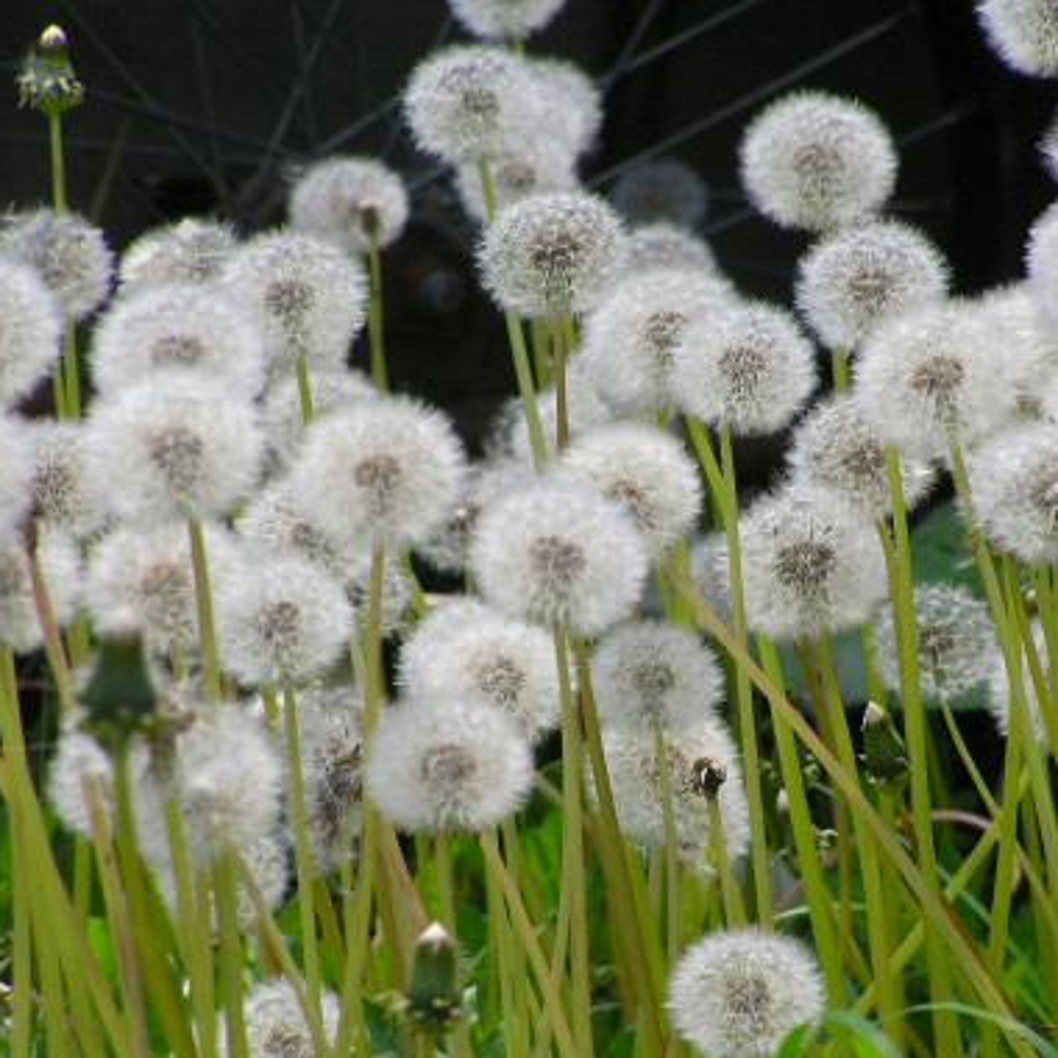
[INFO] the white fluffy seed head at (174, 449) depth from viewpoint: 71.1 cm
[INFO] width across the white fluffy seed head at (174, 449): 4.8 cm
